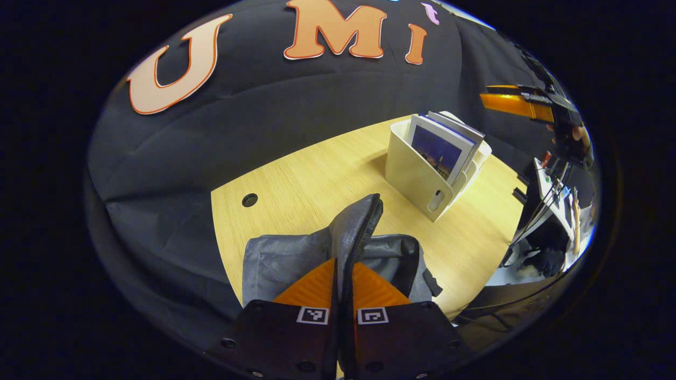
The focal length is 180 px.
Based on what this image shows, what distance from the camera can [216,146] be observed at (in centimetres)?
41.9

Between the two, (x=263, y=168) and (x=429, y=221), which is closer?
(x=429, y=221)

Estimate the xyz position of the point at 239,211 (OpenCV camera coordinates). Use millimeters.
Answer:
(-303, 73, 462)

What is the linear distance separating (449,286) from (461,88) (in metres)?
1.416

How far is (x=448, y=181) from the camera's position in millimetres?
350

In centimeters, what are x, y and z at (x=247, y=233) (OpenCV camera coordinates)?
(-24.5, 13.4, 40.9)

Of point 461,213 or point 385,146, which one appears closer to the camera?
point 461,213

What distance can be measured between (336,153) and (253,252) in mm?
473

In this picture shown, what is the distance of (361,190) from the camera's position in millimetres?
506

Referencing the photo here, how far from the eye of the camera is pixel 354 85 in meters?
0.522

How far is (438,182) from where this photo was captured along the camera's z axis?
1.117ft

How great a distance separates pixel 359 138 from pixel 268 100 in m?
0.418

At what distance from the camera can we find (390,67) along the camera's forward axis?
0.501 m

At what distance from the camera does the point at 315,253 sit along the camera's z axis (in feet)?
1.140

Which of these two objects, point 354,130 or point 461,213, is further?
point 354,130

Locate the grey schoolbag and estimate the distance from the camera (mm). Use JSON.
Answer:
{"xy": [275, 265], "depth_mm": 319}

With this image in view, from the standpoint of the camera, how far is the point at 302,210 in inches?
18.17

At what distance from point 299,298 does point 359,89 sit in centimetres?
69.7

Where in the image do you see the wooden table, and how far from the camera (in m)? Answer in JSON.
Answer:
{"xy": [297, 178], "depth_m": 0.544}

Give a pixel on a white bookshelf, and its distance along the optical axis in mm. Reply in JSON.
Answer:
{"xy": [412, 173], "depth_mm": 407}
